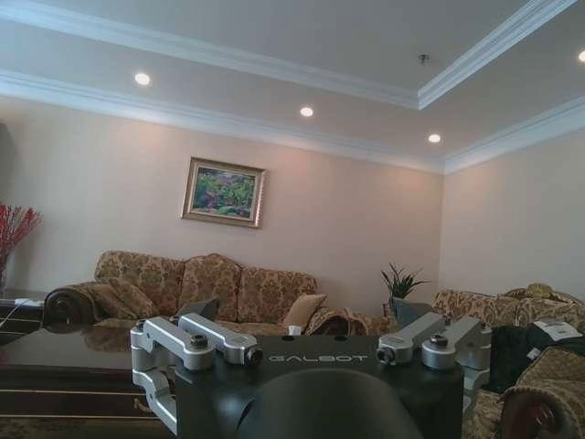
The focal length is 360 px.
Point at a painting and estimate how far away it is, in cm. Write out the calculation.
Location: (224, 192)
Endpoints: (186, 187), (261, 198)
Size in pixels = √((261 − 186)² + (198 − 187)²) = 76 px
Actual size ≈ 75.7 cm
Depth = focal length × actual size ÷ size in pixels = 360 × 75.7 ÷ 76 = 358.6 cm
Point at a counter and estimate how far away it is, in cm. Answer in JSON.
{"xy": [55, 367], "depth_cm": 134.7}
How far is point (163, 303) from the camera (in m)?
3.088
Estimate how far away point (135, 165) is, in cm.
347.1
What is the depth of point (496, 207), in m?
3.409
